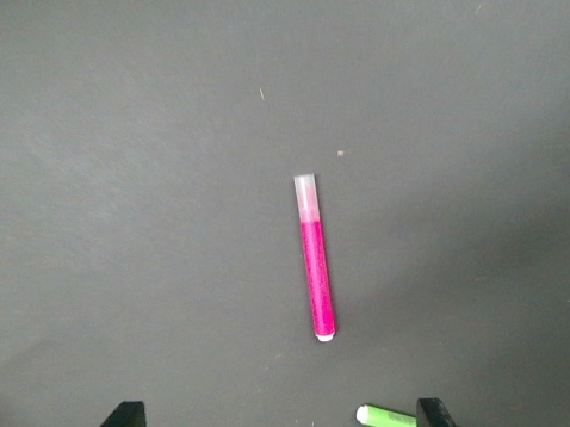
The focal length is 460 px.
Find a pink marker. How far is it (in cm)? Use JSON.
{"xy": [317, 279], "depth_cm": 36.3}
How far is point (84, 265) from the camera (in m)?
0.367
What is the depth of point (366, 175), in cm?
36.2
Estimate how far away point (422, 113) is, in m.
0.356
